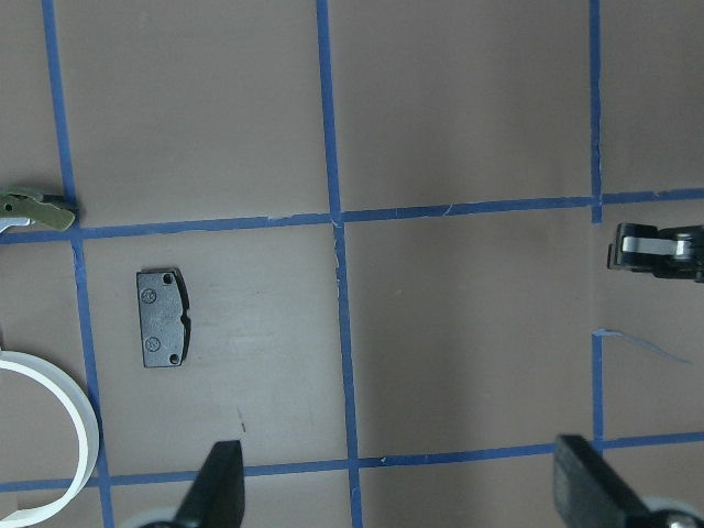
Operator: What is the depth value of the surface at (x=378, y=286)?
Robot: 480 mm.
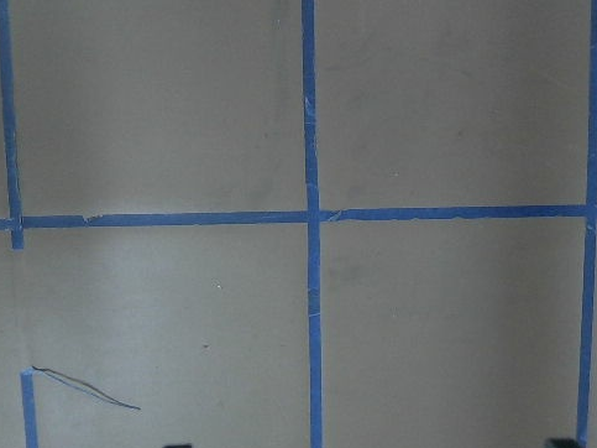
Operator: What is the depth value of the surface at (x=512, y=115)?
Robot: 476 mm.
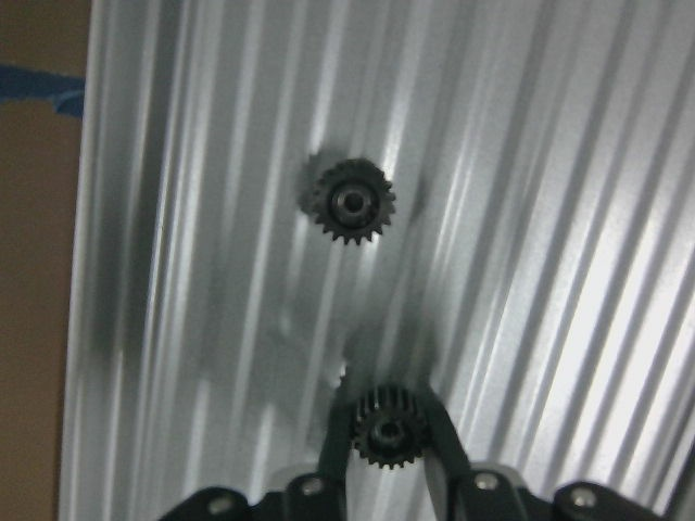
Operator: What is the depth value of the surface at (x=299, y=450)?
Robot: 157 mm.
